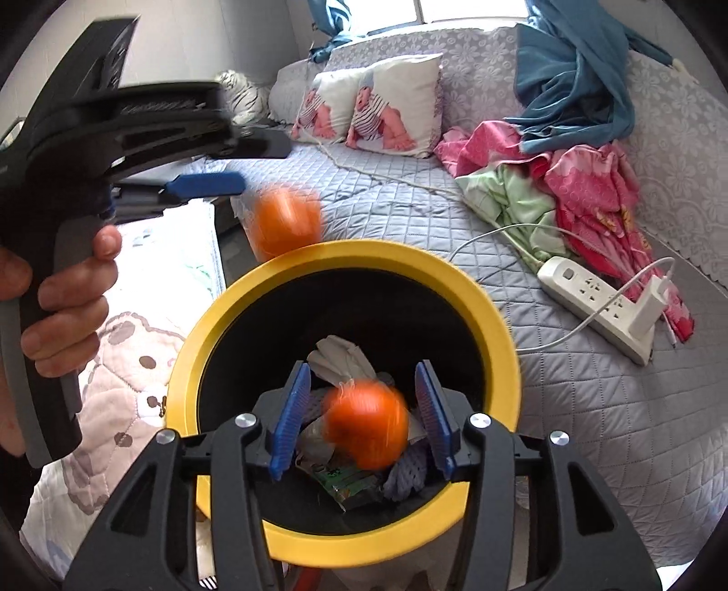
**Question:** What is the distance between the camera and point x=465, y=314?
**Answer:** 8.2 in.

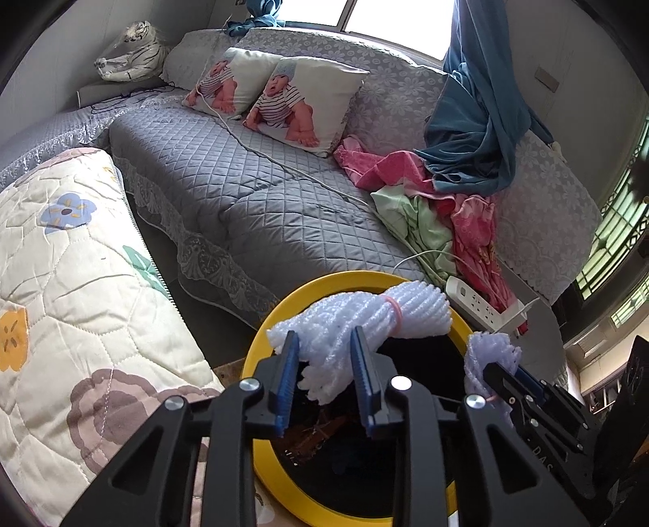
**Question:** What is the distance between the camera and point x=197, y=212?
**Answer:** 18.4 in.

